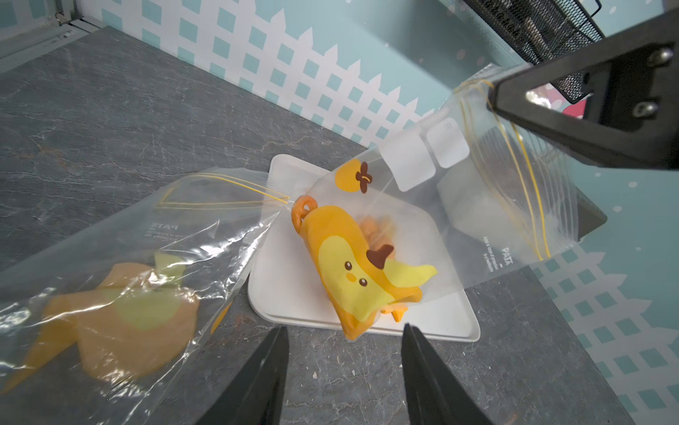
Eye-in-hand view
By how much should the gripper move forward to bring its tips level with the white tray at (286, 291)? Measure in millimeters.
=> Approx. 143 mm.
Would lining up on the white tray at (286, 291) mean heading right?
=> no
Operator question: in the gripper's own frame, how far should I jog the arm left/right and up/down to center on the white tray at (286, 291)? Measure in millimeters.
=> Left 65 mm, down 120 mm.
